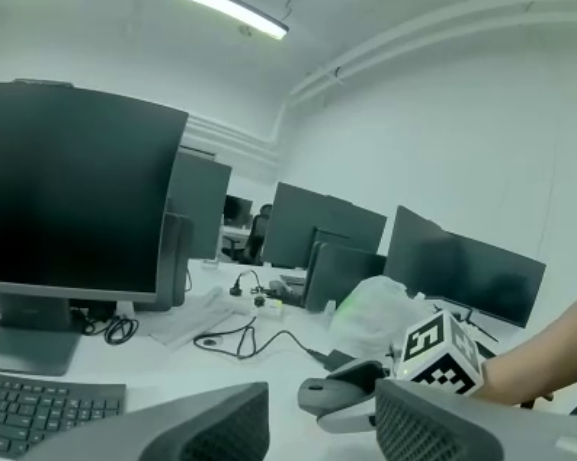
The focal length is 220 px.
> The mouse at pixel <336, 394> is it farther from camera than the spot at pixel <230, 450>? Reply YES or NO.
YES.
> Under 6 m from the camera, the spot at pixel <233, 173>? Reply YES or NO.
YES.
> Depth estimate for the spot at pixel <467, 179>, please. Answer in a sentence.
It's roughly 1.21 m from the lens.
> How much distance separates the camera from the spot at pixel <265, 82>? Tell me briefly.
Around 3.05 m.
